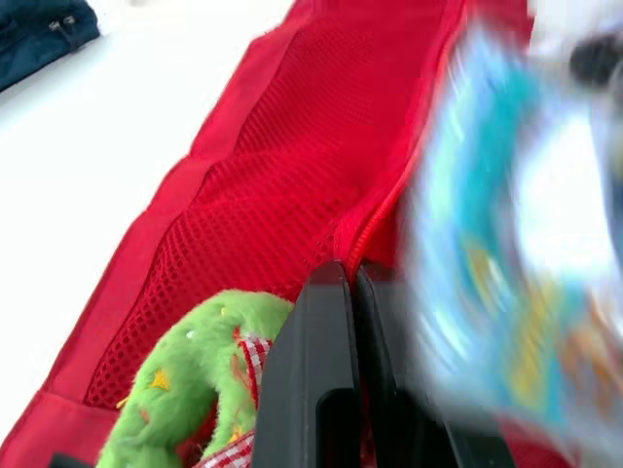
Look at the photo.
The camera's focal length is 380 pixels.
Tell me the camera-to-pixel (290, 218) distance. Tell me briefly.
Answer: I'd say 14 cm.
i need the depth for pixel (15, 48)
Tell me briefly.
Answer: Close to 31 cm.
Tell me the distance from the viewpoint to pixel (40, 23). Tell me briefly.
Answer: Roughly 32 cm.
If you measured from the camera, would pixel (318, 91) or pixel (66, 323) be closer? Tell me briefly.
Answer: Pixel (66, 323), by the look of it.
